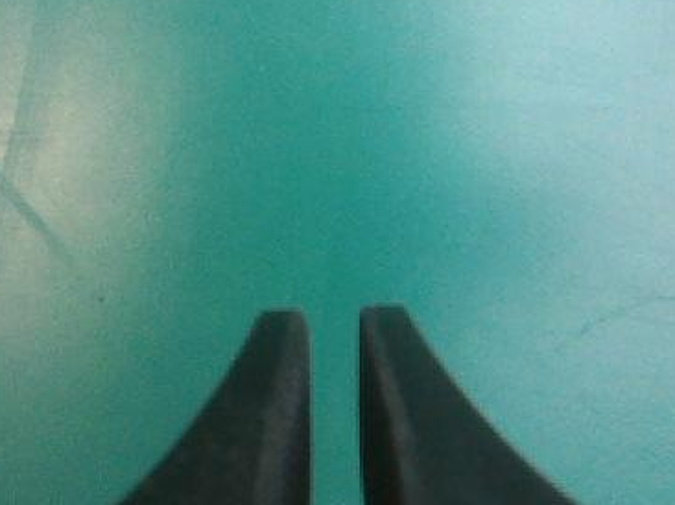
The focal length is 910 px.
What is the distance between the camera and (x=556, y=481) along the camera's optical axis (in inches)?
8.16

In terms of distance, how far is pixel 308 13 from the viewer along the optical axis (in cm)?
18.8

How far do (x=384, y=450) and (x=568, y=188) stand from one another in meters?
0.117

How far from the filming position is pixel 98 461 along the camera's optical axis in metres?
0.216

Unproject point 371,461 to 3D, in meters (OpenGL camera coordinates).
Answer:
(0.004, -0.023, -0.105)

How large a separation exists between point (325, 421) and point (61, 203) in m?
0.076

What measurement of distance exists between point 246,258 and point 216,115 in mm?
32

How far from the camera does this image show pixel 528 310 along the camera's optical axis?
20.0 centimetres

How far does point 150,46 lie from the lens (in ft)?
0.631

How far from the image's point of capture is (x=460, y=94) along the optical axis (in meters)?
0.190

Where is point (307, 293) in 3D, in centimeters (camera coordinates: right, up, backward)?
(-0.7, -0.9, -20.3)

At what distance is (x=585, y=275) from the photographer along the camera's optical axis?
198 millimetres

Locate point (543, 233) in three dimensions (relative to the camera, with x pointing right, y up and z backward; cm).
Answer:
(4.4, 0.4, -19.6)

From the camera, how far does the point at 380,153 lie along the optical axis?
0.637 ft

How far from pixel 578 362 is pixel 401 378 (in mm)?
114

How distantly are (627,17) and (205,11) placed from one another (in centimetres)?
8.8

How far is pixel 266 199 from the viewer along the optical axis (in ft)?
0.651

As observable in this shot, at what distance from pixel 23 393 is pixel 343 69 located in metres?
0.104
